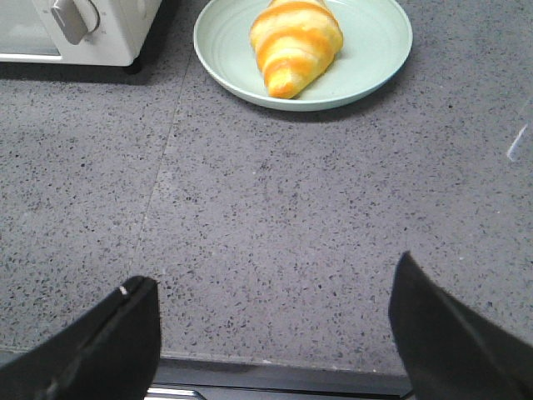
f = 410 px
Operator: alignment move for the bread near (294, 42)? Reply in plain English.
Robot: Lining up the fingers on the bread near (294, 42) means moving them 2.0cm to the right and 6.5cm up.
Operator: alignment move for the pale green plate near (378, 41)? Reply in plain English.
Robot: Lining up the fingers on the pale green plate near (378, 41) means moving them 10.3cm to the right and 6.6cm up.
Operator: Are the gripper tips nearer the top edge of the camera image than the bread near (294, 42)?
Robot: No.
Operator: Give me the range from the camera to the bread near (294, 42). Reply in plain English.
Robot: Measured from the camera, the bread near (294, 42) is 34.1cm away.
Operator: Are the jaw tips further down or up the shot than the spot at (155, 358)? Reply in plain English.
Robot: In the shot, the jaw tips appear further up.
